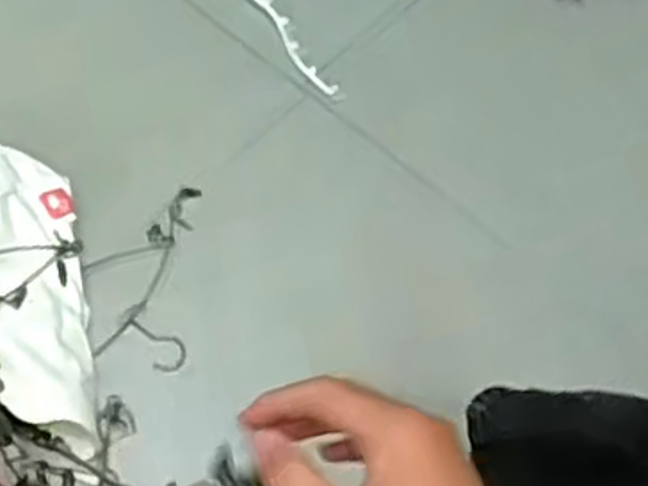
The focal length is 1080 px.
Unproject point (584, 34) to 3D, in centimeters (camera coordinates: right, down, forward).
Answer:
(31.0, -25.1, 134.4)

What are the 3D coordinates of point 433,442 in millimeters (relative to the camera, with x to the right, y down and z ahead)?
(44, 82, 462)

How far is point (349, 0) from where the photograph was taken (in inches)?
51.38

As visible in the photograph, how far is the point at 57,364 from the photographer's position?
993 mm

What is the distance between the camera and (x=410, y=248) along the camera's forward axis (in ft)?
3.747

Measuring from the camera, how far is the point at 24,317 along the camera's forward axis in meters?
0.990

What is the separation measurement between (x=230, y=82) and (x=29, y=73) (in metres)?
0.227

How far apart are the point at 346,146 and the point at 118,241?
0.275 metres

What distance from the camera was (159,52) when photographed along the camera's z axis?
122.6 cm

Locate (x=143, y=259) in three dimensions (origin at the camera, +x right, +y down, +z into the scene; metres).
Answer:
(-0.184, 0.017, 1.095)

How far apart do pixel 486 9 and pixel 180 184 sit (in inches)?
18.24

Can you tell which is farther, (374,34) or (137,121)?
(374,34)

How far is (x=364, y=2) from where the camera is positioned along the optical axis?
4.296 ft

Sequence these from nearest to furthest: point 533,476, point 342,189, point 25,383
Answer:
point 533,476 < point 25,383 < point 342,189

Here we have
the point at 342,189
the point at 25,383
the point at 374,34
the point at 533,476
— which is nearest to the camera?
the point at 533,476

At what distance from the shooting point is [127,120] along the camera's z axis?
1.166 meters

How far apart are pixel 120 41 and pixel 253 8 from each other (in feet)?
0.545

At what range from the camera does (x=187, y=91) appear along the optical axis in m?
1.202

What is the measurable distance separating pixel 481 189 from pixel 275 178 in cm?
21.8

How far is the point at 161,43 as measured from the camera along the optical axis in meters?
1.233

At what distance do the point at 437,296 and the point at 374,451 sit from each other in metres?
0.715

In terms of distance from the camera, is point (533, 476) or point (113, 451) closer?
point (533, 476)

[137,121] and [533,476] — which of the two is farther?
[137,121]
